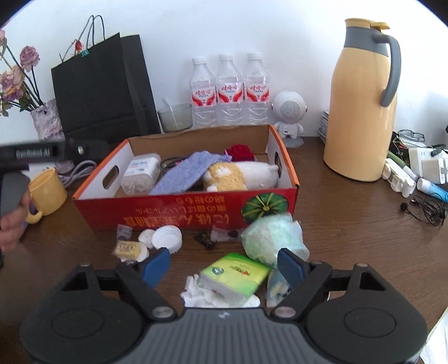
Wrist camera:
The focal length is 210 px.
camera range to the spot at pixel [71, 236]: 30 cm
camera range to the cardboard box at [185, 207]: 26 cm
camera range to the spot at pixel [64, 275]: 24 cm
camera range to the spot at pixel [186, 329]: 5 cm
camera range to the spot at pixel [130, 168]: 37 cm
